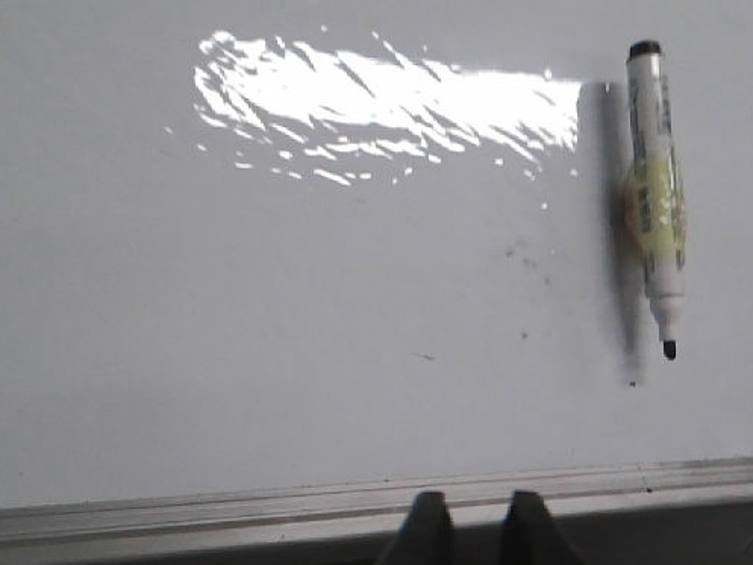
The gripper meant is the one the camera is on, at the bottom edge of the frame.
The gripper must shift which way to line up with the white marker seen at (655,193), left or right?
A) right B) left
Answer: A
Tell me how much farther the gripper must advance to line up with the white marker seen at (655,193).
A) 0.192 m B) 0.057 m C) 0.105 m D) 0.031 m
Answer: A
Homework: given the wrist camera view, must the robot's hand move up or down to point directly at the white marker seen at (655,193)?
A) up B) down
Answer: A
